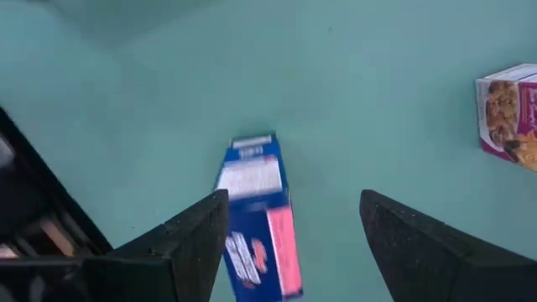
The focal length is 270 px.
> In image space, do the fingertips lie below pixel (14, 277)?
No.
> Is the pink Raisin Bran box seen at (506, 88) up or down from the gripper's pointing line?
The gripper should go up.
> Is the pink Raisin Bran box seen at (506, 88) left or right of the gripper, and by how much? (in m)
Something like 0.173 meters to the right.
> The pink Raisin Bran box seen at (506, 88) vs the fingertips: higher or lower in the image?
The pink Raisin Bran box seen at (506, 88) is higher in the image.
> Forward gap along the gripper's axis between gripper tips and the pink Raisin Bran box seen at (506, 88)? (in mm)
Approx. 119 millimeters.
